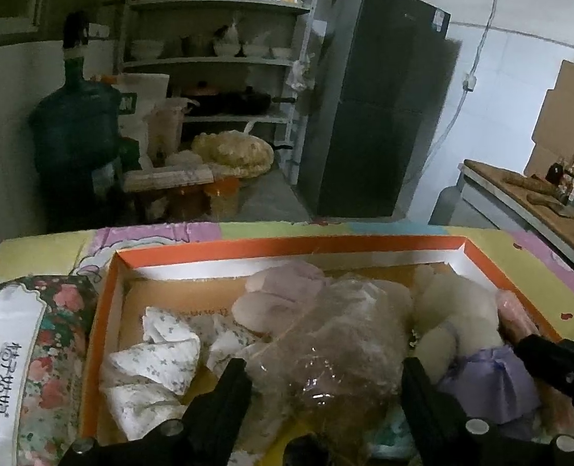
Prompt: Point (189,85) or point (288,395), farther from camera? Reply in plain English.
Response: From the camera's viewpoint, the farther of point (189,85) and point (288,395) is point (189,85).

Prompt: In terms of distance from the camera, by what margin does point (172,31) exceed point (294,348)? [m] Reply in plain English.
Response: Relative to the camera, point (172,31) is deeper than point (294,348) by 1.456 metres.

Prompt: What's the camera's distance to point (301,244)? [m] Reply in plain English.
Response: Measured from the camera, point (301,244) is 0.234 metres away.

